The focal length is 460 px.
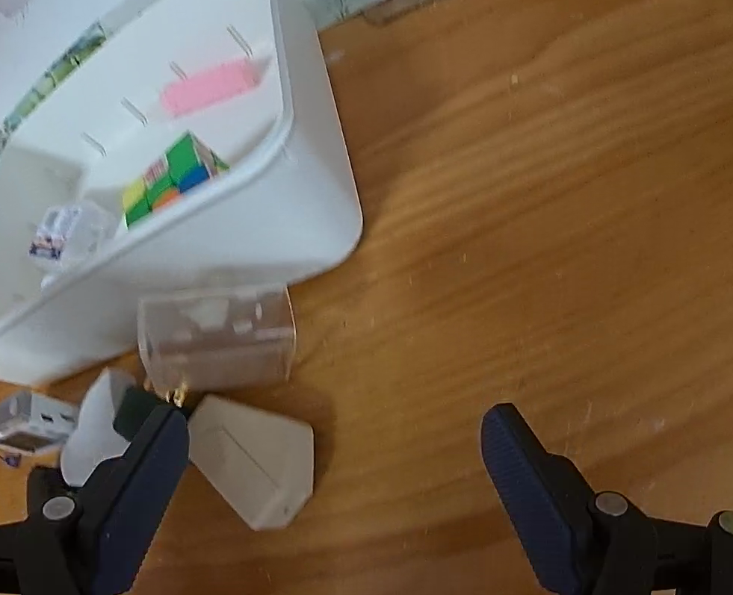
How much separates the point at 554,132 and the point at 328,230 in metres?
0.119

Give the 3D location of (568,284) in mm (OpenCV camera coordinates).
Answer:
(82, -5, 175)

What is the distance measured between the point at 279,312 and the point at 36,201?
33.7cm

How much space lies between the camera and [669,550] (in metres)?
0.063

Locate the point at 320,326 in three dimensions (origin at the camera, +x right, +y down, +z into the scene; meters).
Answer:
(-0.021, 0.014, 0.214)

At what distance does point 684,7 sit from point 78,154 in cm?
51.7

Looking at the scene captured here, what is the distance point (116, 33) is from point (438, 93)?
26.1 centimetres

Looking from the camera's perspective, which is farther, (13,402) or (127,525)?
(13,402)

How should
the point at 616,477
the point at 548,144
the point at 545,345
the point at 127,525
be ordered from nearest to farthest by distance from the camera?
the point at 127,525 < the point at 616,477 < the point at 545,345 < the point at 548,144

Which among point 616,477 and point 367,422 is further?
point 367,422

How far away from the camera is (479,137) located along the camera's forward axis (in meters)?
0.217

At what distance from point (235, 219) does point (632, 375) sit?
16.0cm

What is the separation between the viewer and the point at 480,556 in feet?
0.490

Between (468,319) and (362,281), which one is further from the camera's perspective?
(362,281)

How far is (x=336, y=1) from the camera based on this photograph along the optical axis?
31.4 centimetres

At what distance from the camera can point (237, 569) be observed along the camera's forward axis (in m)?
0.183

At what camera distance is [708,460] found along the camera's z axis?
0.417ft

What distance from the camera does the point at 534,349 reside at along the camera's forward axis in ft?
0.562

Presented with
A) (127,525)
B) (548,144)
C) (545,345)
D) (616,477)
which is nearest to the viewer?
(127,525)

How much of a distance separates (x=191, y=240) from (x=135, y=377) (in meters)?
0.130

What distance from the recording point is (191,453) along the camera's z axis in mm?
184

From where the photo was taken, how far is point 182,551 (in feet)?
0.647

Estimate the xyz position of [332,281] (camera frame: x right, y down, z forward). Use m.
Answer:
(-0.016, -0.007, 0.221)
